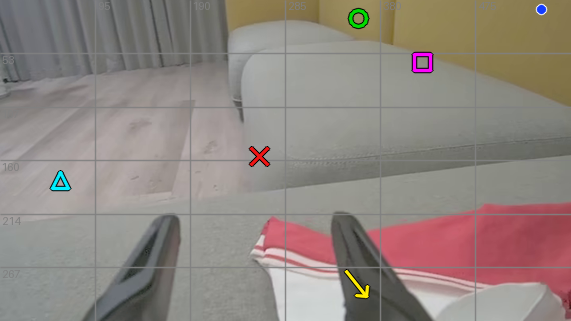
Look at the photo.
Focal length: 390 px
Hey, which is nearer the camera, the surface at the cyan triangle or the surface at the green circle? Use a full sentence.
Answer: From the camera's viewpoint, the closer of the surface at the cyan triangle and the surface at the green circle is the surface at the cyan triangle.
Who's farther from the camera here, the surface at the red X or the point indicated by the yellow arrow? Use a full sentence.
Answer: Of the surface at the red X and the point indicated by the yellow arrow, the camera is farther from the surface at the red X.
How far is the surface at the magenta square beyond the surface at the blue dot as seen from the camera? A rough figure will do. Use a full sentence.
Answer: The depth offset of the surface at the magenta square relative to the surface at the blue dot is 19 cm.
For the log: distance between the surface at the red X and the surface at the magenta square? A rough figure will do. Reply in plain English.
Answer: Straight-line distance, the surface at the red X to the surface at the magenta square: 56 cm.
